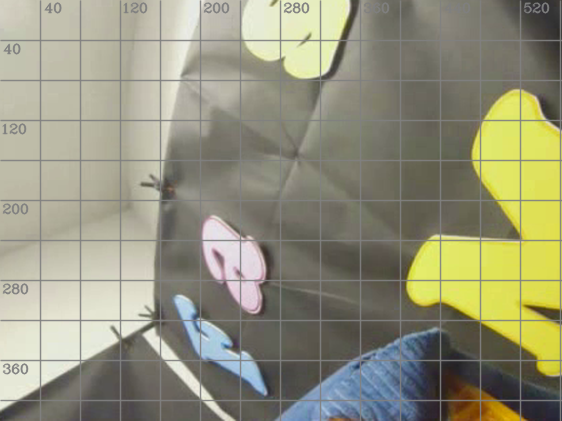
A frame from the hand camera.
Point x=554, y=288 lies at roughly 42.2 centimeters from the camera.
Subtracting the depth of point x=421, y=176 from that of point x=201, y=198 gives 41.2 centimeters.
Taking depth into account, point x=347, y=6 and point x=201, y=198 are 55.0 centimeters apart.
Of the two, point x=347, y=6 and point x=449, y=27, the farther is point x=347, y=6.
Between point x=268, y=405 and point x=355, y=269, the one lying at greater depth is point x=268, y=405.
